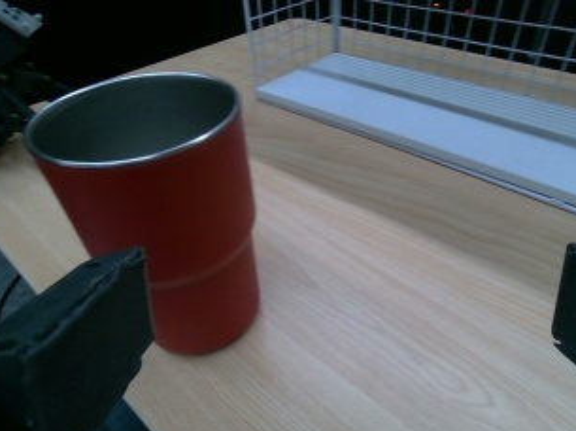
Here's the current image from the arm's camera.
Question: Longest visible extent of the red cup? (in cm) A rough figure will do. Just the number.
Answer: 15

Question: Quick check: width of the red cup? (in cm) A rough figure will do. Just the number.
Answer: 8

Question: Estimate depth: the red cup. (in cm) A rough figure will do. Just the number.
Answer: 15

